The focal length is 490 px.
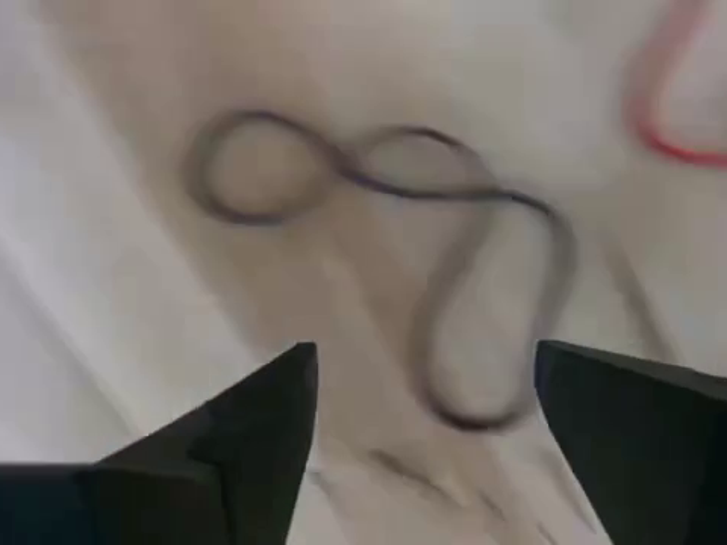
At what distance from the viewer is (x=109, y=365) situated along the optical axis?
14.6cm

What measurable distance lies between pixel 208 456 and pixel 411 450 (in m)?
0.09

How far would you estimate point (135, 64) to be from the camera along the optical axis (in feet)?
0.38

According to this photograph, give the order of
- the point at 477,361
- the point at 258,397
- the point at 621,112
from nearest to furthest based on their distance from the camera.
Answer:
the point at 258,397 < the point at 621,112 < the point at 477,361

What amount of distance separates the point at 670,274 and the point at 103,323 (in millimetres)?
151

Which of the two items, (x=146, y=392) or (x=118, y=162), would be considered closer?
(x=118, y=162)

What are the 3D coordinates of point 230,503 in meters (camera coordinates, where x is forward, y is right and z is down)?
(0.066, -0.018, 0.031)

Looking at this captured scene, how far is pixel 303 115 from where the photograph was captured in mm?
116

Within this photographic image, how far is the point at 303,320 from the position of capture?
13.3cm

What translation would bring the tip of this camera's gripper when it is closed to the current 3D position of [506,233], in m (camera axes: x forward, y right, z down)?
(0.009, 0.021, -0.028)

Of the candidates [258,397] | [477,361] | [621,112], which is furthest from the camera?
[477,361]

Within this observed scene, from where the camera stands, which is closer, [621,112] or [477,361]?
[621,112]

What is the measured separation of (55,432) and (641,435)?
16.7cm

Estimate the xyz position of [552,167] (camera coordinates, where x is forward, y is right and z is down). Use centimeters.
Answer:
(11.1, 4.4, -2.4)

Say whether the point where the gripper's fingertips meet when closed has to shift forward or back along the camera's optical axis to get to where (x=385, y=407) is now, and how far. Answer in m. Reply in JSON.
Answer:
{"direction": "forward", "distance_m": 0.029}

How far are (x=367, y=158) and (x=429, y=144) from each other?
0.01 m

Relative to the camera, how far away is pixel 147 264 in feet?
0.44

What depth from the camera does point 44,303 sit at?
0.14 m

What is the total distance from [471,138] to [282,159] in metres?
0.04

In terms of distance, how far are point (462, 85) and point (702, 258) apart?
70mm

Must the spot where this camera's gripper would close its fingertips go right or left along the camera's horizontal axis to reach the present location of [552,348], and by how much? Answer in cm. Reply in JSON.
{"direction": "right", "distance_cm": 2.4}

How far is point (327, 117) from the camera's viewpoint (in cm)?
11.5

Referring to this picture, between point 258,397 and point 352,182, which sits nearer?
point 258,397

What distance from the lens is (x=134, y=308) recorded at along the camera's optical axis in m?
0.14

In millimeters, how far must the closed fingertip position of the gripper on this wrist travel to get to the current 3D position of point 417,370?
25

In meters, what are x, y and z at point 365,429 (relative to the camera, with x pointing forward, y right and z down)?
(0.141, 0.001, 0.045)

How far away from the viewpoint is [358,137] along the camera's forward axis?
115 mm
